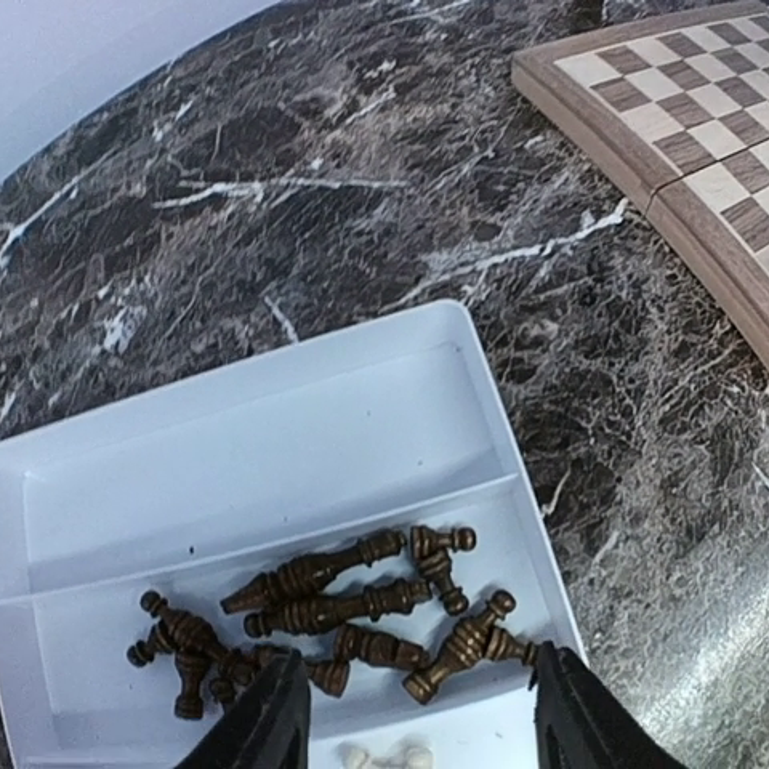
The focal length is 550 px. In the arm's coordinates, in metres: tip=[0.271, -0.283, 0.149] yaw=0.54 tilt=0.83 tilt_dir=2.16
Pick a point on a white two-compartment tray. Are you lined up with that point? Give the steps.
White two-compartment tray: at (178, 489)
Where the gripper would land if lowered straight down: (439, 642)
Error right in the picture ≈ -0.126 m
Error up in the picture ≈ 0.068 m
Picture right, in the arm's axes = (cos(yaw), sin(yaw)) = (cos(0.54), sin(0.54)) = (0.858, 0.514)
Picture up, in the arm's axes = (-sin(yaw), cos(yaw)) = (-0.514, 0.858)
Move = error right · picture right + error up · picture up = -0.126 · (0.858, 0.514) + 0.068 · (-0.514, 0.858) = (-0.143, -0.006) m
New position = tip + move = (0.271, -0.283) + (-0.143, -0.006) = (0.128, -0.289) m
Distance to move = √((-0.143)² + (-0.006)²) = 0.143 m
Lined up (within 0.02 m)? 0.143 ≥ 0.02, so no
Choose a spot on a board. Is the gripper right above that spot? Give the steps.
Board: at (734, 132)
Where the gripper would land if lowered straight down: (439, 642)
Error right in the picture ≈ 0.197 m
Error up in the picture ≈ 0.269 m
Picture right, in the arm's axes = (cos(yaw), sin(yaw)) = (cos(0.54), sin(0.54)) = (0.858, 0.514)
Picture up, in the arm's axes = (-sin(yaw), cos(yaw)) = (-0.514, 0.858)
Move = error right · picture right + error up · picture up = 0.197 · (0.858, 0.514) + 0.269 · (-0.514, 0.858) = (0.031, 0.332) m
New position = tip + move = (0.271, -0.283) + (0.031, 0.332) = (0.302, 0.049) m
Distance to move = √(0.031² + 0.332²) = 0.333 m
Lined up (within 0.02 m)? 0.333 ≥ 0.02, so no
